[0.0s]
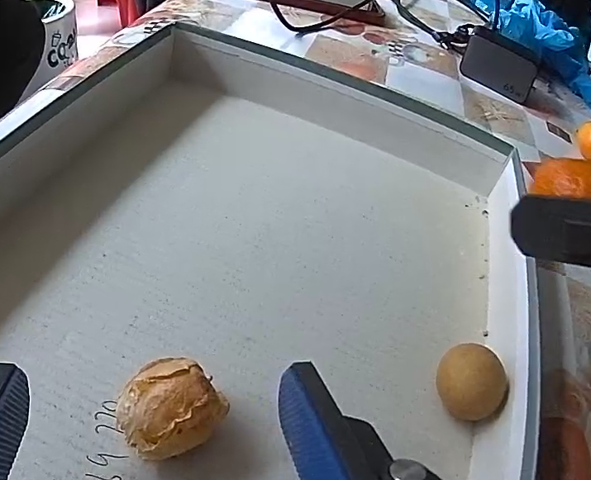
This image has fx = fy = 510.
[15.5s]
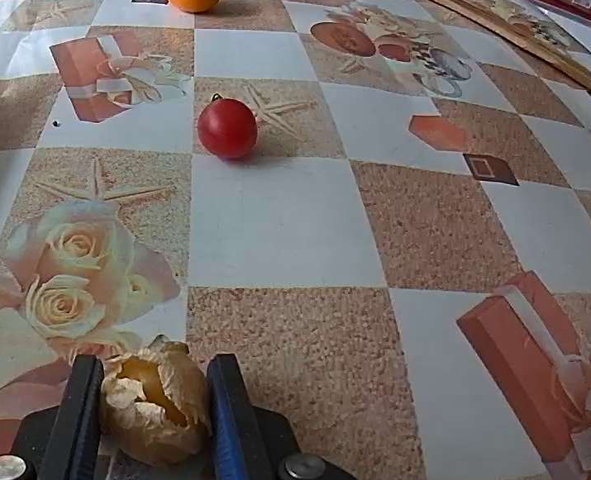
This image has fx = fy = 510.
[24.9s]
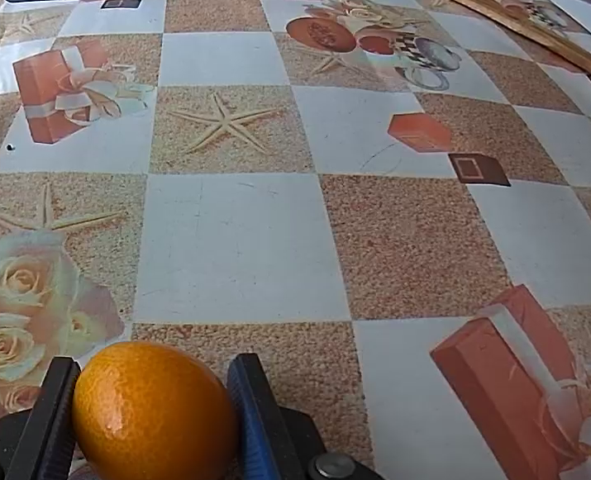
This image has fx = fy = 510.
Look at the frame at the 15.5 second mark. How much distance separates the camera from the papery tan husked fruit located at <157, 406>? Somewhere near 95 millimetres.
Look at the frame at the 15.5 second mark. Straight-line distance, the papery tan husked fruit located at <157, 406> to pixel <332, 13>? Roughly 313 millimetres.
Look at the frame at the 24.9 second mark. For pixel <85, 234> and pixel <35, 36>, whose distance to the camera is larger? Pixel <35, 36> is deeper.
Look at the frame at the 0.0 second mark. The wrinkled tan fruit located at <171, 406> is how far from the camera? Depth: 123 millimetres.
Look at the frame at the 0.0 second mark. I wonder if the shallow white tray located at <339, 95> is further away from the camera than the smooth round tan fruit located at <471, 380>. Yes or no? Yes.
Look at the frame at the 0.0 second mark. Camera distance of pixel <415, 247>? 228 millimetres, roughly.
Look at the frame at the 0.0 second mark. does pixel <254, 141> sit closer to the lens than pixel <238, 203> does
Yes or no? No.
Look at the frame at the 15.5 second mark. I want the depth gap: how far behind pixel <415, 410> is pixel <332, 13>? 203 millimetres more distance.
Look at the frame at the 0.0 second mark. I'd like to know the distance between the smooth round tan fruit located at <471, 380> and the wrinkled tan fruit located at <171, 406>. About 98 millimetres apart.
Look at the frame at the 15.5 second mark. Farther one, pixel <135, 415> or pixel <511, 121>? Pixel <511, 121> lies farther out.
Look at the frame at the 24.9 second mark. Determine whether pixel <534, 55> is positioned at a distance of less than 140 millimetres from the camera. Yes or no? No.
